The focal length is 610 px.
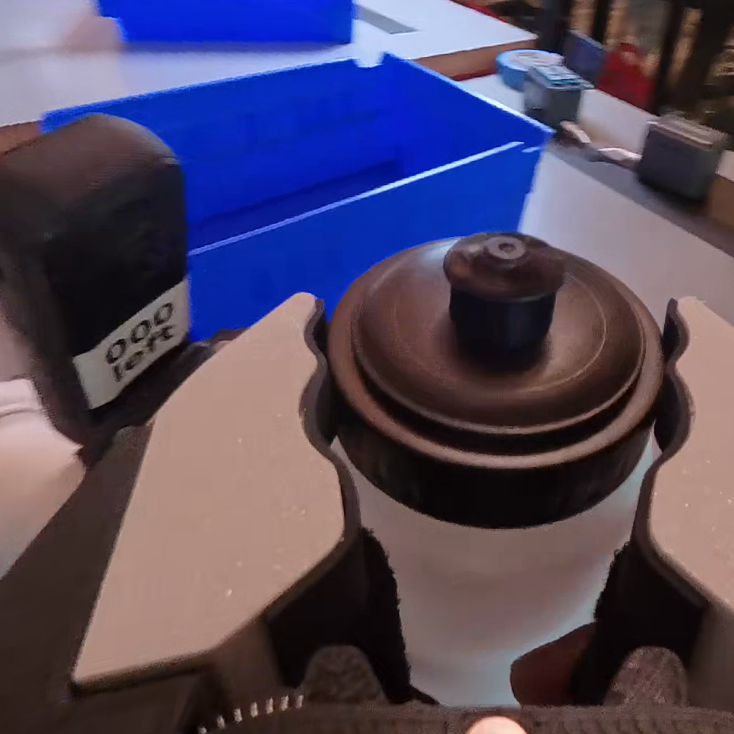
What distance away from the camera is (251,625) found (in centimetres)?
6.9

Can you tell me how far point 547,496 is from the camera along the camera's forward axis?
9.8cm

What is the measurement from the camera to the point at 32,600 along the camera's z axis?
7.6cm

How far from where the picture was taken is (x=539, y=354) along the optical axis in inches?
4.06

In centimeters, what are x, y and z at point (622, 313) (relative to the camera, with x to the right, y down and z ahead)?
(4.9, -1.0, 10.8)

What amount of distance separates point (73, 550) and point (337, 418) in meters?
0.044

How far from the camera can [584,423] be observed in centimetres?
9.5

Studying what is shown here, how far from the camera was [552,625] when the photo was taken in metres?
0.275

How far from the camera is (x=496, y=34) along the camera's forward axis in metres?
0.813

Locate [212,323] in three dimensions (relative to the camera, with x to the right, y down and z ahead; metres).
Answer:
(-0.080, -0.026, 0.368)

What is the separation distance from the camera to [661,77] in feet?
4.858

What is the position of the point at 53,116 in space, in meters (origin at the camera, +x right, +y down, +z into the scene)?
(-0.199, -0.169, 0.452)

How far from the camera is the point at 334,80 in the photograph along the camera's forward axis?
1.746 feet
